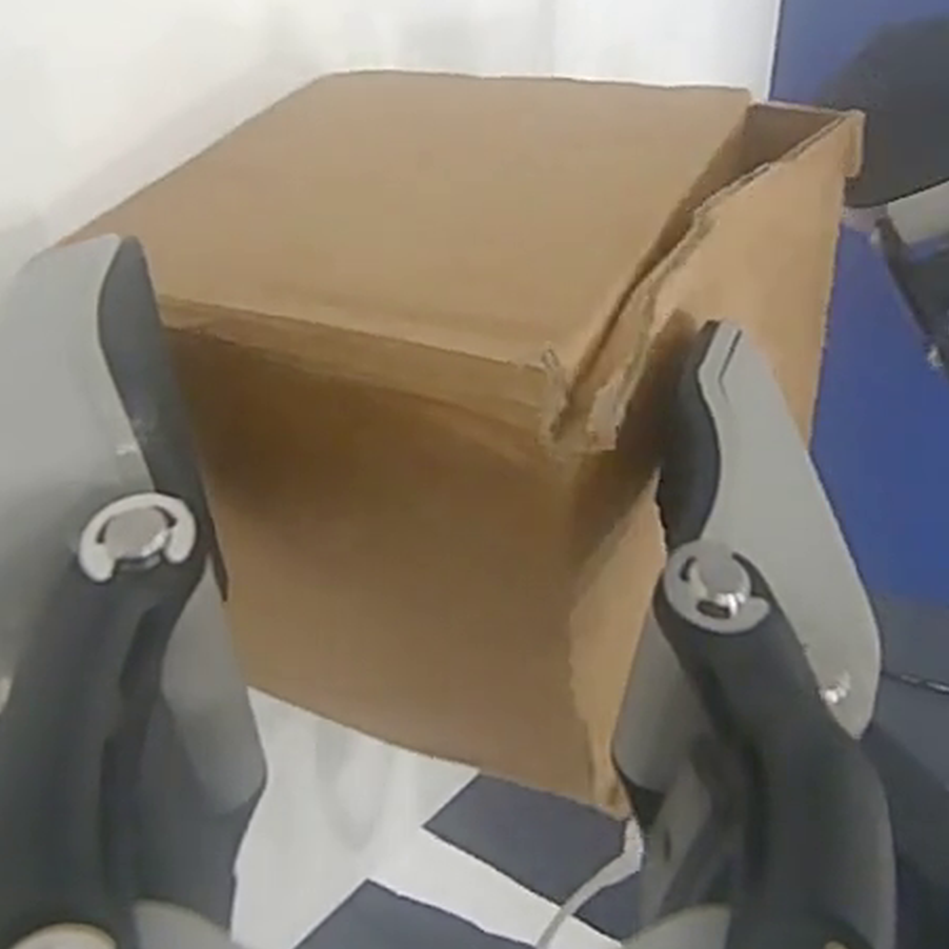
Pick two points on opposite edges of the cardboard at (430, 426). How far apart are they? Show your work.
True size ≈ 10.5 cm
Edge pixels: (375, 732), (493, 80)
Apparent size = √((493 − 375)² + (732 − 80)²) = 663 px
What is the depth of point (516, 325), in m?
0.11
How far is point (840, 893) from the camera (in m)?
0.07
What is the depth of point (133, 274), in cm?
11.5
